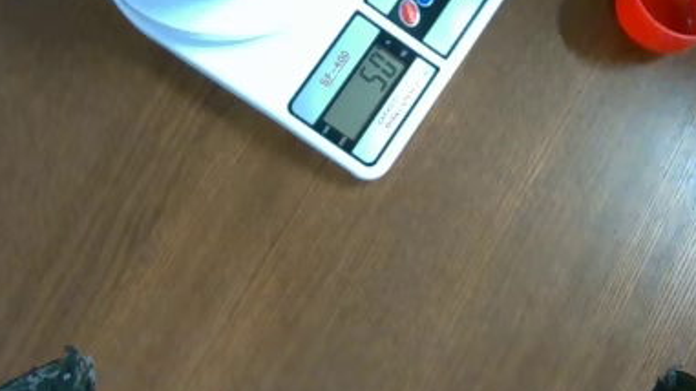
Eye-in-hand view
Give the pixel coordinates of a scale. Answer in JSON. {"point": [366, 75]}
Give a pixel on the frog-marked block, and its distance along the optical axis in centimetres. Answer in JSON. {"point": null, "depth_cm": null}
